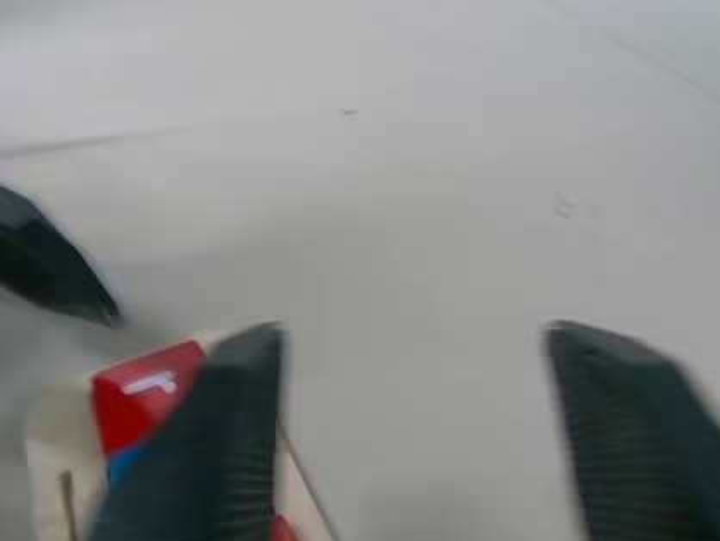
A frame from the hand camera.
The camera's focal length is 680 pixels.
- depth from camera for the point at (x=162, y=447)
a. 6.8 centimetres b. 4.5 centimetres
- a
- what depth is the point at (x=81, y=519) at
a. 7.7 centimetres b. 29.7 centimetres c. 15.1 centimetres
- c
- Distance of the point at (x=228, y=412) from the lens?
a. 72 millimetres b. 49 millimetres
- a
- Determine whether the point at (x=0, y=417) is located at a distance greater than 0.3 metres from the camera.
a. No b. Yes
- a
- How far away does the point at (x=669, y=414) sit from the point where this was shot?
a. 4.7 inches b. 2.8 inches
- b
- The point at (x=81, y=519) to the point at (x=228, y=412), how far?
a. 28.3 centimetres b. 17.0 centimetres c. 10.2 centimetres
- c
